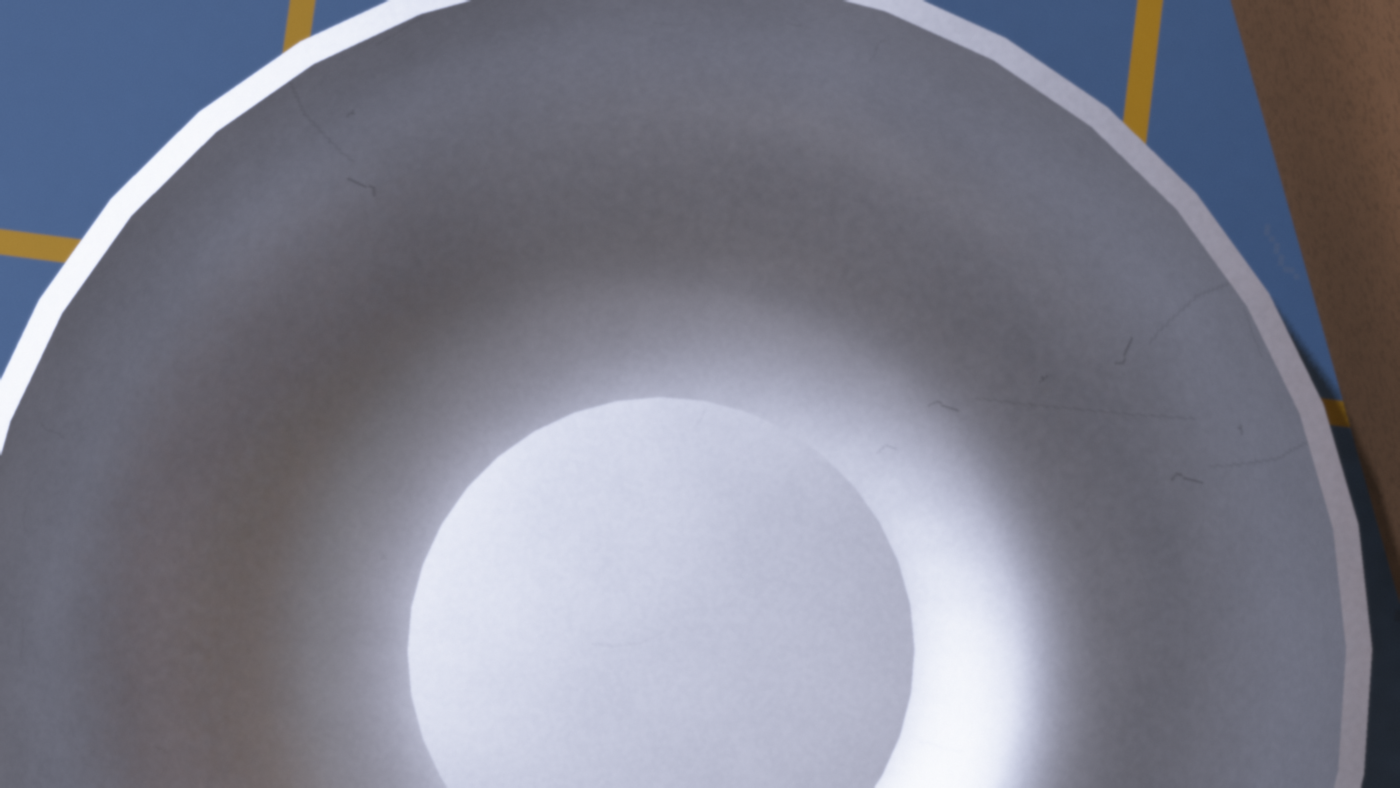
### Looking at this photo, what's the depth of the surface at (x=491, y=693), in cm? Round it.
40 centimetres.

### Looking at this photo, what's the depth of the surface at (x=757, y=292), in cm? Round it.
40 centimetres.

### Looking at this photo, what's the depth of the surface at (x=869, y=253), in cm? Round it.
39 centimetres.

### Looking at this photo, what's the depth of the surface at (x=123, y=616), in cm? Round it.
38 centimetres.

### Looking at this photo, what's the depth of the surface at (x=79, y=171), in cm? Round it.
41 centimetres.

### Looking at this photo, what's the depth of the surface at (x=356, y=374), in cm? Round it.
40 centimetres.

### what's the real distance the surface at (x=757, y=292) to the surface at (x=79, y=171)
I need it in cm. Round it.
9 centimetres.

